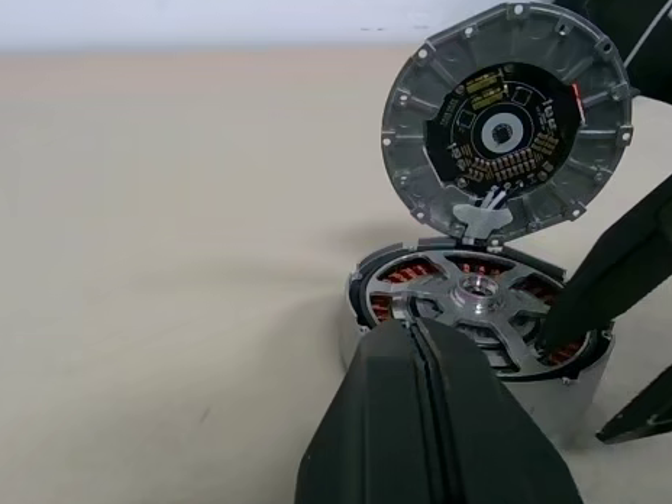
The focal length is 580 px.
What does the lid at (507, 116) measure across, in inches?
about 3.2 inches
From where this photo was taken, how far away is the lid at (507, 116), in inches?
about 7.7 inches
